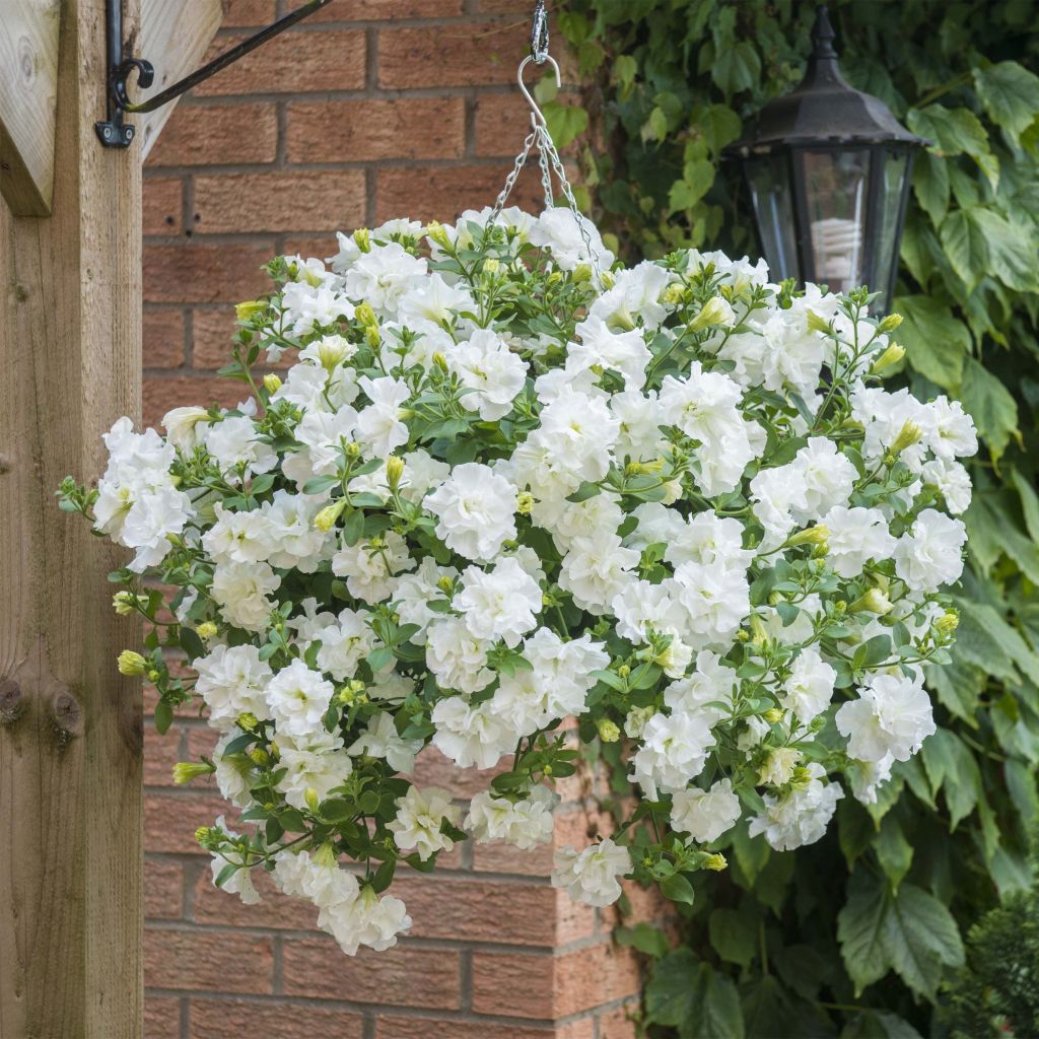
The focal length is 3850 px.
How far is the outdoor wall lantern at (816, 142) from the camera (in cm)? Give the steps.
Edge pixels: (827, 15), (771, 275)
Actual span ≈ 30.3 cm
Apparent span = √((827 - 771)² + (275 - 15)²) = 266 px
Distance from the camera = focal length × actual span / apparent span = 3850 × 30.3 / 266 = 438.6 cm
